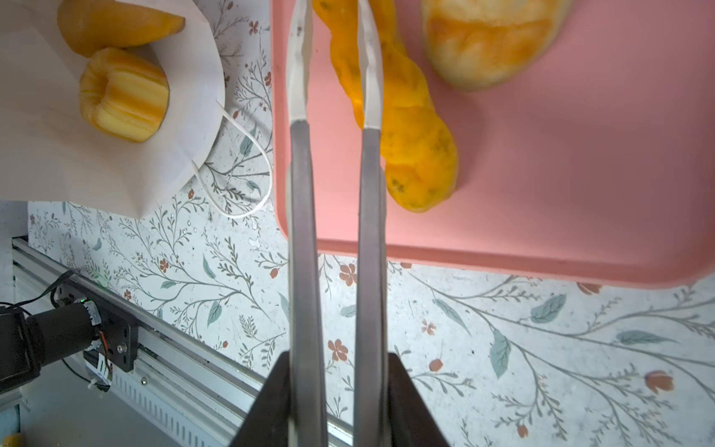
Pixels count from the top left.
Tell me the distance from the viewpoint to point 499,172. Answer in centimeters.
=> 18.2 cm
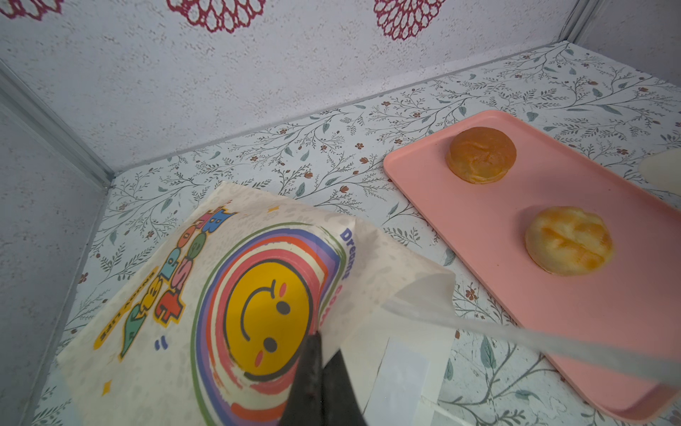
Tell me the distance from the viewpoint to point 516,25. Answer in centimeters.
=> 58.3 cm
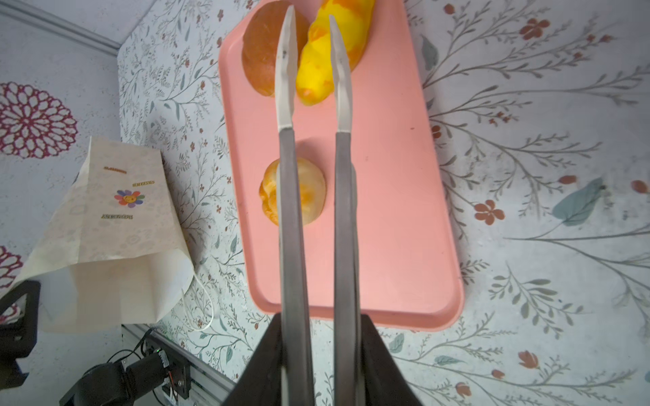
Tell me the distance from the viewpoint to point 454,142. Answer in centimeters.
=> 19.1 cm
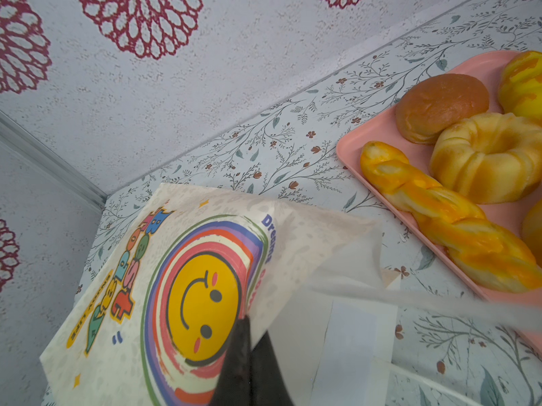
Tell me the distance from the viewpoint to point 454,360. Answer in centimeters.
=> 20.2 cm
